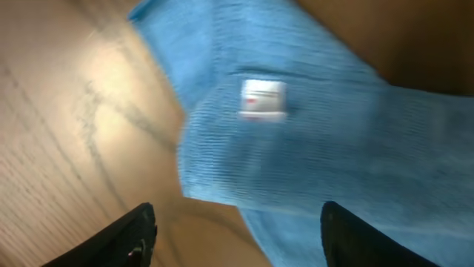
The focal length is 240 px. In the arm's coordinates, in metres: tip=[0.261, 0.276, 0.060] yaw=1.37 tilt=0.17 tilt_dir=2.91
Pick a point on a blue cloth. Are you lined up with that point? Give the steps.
Blue cloth: pixel (369, 147)
Going straight down, the gripper lands at: (234, 170)
Offset right in the image ~ 0.079 m
Offset up in the image ~ 0.013 m
Image right, in the arm's axes = (cos(yaw), sin(yaw)) = (cos(1.37), sin(1.37)) = (0.199, 0.980)
Image up, in the arm's axes = (-sin(yaw), cos(yaw)) = (-0.980, 0.199)
Move = offset right * image right + offset up * image up = 0.079 * (0.199, 0.980) + 0.013 * (-0.980, 0.199) = (0.003, 0.080) m
Target = tip + move = (0.261, 0.276) + (0.003, 0.080) = (0.264, 0.356) m
Distance to move = sqrt(0.003**2 + 0.080**2) = 0.080 m
Lined up (within 0.02 m)? 0.080 >= 0.02, so no
